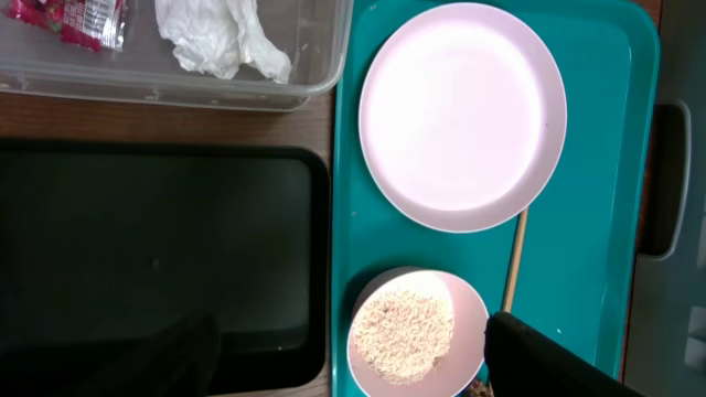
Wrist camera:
Query: Can you tell me whether the teal tray located at (597, 33) is more than 0.2m from the gripper's fingertips in a straight line?
Result: yes
Query: Keeping the white plate located at (464, 97) where it is, which way must the teal tray located at (597, 33) be moved to reach it, right or left?
Result: left
Query: In the wrist camera image, which vertical direction is the black tray located at (156, 232) from the white plate located at (464, 97)? Reply with down or up.
Result: down
Query: Should the robot shift its gripper right or left to close the space between the gripper and the black tray located at (156, 232)?
Result: left
Query: Which way should the gripper move sideways to get away from the red wrapper, left or right?
Result: right
Query: For moving the white plate located at (464, 97) to the red wrapper, state the direction in the image: up or down.
Result: up
